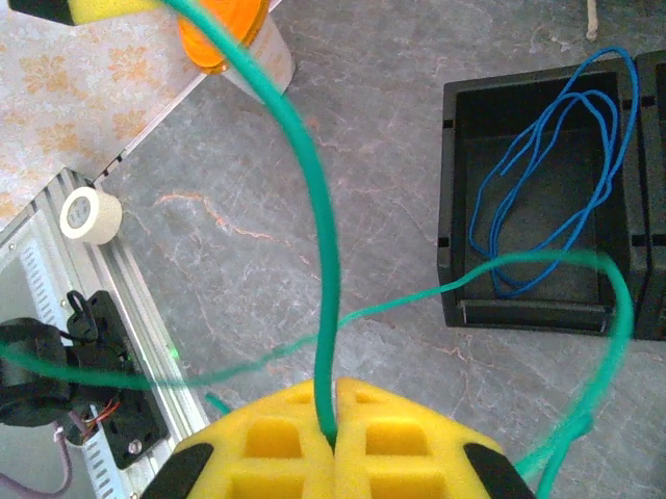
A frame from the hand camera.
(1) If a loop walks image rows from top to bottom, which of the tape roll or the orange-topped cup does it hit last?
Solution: the tape roll
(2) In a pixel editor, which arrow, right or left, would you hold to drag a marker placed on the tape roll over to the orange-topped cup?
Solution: right
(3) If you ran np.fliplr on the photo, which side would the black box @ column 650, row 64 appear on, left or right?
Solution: left
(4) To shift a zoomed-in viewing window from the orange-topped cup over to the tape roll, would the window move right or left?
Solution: left
